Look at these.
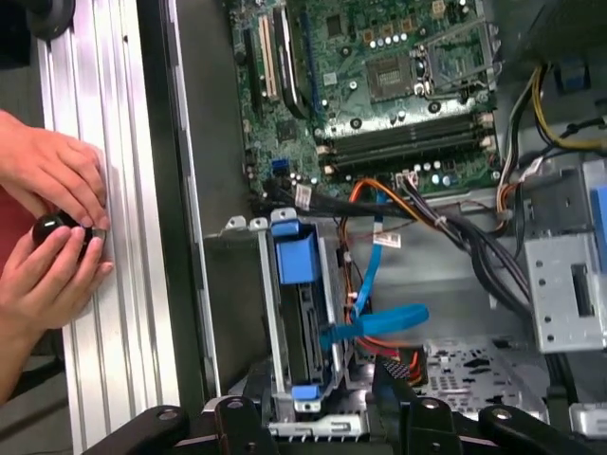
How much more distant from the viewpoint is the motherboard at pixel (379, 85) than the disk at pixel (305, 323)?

I'd say 0.123 m.

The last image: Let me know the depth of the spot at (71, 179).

It's roughly 0.442 m from the lens.

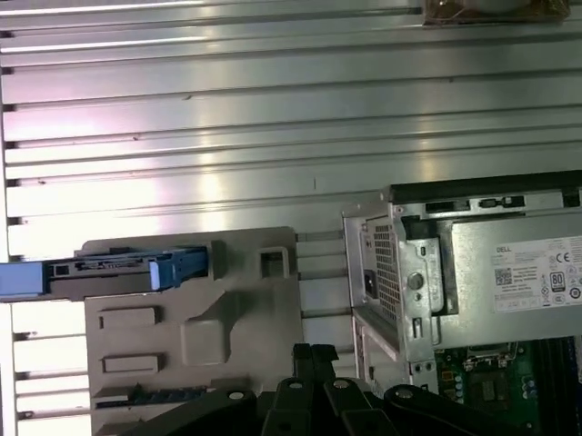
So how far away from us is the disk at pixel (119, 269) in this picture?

Somewhere near 0.218 m.

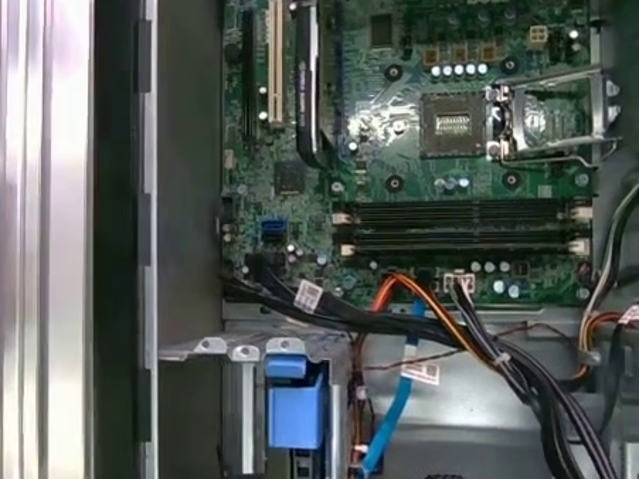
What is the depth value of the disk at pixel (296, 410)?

0.240 m.

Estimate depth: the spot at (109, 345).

Its depth is about 0.238 m.

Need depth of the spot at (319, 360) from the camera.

About 0.247 m.

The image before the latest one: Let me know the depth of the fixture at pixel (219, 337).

I'd say 0.227 m.

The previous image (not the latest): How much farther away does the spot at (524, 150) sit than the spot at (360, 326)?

Roughly 0.055 m farther from the camera.

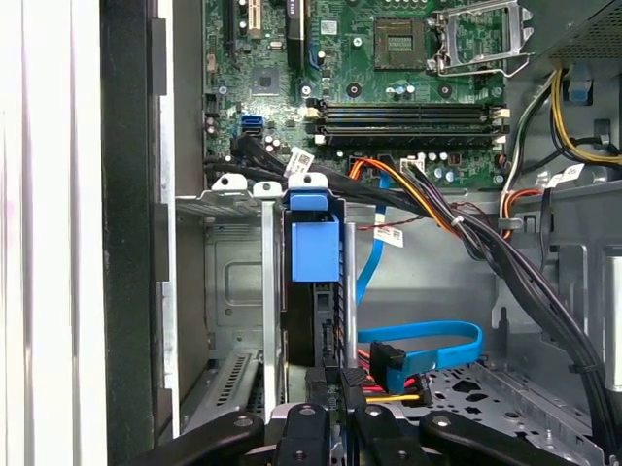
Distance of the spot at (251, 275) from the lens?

Close to 0.321 m.

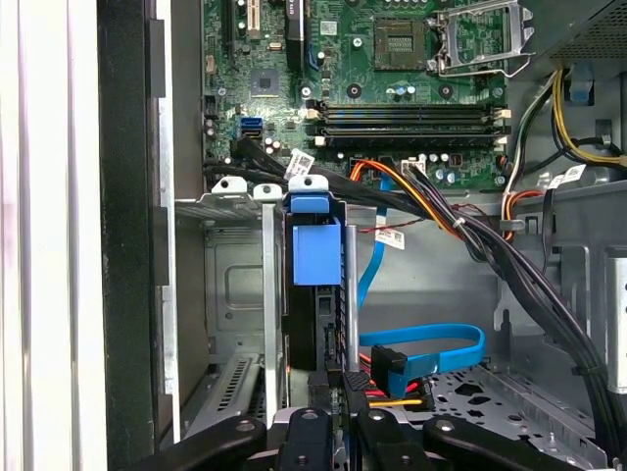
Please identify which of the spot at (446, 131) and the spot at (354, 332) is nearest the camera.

Closer: the spot at (354, 332)

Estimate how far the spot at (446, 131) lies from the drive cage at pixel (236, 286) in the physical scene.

The distance is about 0.207 m.

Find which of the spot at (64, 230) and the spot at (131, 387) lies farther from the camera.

That's the spot at (64, 230).

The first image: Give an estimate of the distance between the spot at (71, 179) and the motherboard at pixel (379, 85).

I'd say 0.367 m.

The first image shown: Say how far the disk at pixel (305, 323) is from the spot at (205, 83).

Around 0.208 m.

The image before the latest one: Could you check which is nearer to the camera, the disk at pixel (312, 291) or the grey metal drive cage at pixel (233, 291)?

The disk sits closer.

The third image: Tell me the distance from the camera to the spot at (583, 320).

Its depth is about 0.344 m.

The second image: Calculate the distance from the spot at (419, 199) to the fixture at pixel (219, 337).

That's roughly 0.149 m.

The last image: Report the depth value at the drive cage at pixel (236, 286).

The camera is 0.322 m from the drive cage at pixel (236, 286).

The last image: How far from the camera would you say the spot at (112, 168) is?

About 0.151 m from the camera.

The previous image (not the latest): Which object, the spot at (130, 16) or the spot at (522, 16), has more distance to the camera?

That's the spot at (522, 16).

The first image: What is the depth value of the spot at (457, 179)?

Depth: 0.351 m.

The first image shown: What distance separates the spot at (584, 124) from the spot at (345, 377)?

roughly 0.304 m

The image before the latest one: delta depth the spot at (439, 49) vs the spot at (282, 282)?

Around 0.140 m, I think.

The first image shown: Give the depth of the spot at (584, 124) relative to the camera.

Somewhere near 0.331 m.

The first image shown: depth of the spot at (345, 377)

About 0.272 m.

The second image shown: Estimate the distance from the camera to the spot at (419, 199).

That's 0.211 m.

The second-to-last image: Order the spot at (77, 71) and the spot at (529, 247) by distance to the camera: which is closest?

the spot at (529, 247)

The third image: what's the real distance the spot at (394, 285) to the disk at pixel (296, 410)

roughly 0.129 m

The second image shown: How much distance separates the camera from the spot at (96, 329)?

The depth is 0.359 m.

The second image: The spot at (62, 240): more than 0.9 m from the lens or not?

No.

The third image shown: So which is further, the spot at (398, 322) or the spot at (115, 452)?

Probably the spot at (398, 322).

